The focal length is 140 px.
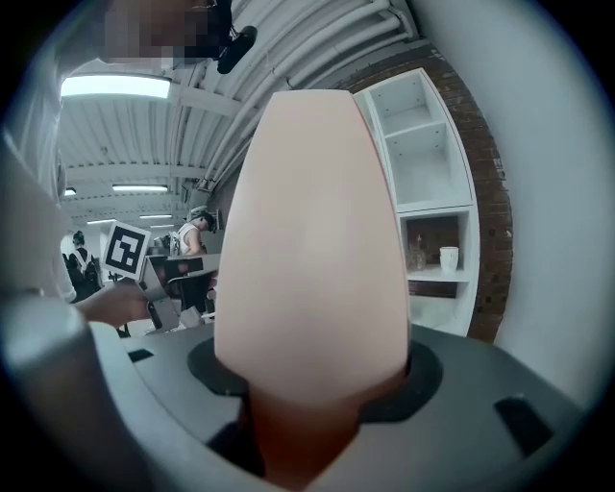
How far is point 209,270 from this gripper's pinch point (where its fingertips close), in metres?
0.179

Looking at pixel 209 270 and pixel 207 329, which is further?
pixel 209 270

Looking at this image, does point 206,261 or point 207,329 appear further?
point 206,261

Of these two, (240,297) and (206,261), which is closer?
(240,297)

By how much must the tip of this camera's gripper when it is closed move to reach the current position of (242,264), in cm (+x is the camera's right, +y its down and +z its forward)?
(-2.2, -4.5, -4.8)

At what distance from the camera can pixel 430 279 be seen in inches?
18.14

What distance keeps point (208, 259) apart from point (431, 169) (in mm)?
914

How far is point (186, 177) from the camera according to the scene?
2.352 m

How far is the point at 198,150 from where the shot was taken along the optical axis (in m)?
1.929

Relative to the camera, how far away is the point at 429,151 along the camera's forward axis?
51.4cm

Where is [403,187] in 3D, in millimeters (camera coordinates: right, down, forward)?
(478, -299, 648)

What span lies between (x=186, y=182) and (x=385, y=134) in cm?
408.7

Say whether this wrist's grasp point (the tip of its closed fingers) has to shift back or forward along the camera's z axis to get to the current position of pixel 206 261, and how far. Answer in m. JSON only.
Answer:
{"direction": "forward", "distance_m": 0.089}

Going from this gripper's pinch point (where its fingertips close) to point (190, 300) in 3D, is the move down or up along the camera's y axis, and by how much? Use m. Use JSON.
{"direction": "down", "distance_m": 0.042}

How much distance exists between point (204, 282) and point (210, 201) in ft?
14.760

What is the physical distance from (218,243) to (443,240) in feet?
9.907

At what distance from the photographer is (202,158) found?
7.145ft

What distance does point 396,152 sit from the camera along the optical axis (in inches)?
22.45

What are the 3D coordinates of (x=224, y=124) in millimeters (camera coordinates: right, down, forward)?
(-1229, -1734, 1539)

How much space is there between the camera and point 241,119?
1.187m

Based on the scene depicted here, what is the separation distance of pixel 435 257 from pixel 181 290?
983 millimetres

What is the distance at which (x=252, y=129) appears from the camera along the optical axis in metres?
1.390

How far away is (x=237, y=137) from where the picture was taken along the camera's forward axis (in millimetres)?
1567

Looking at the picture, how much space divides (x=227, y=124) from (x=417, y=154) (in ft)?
7.757

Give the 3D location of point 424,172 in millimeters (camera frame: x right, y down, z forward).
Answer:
(563, -363, 567)
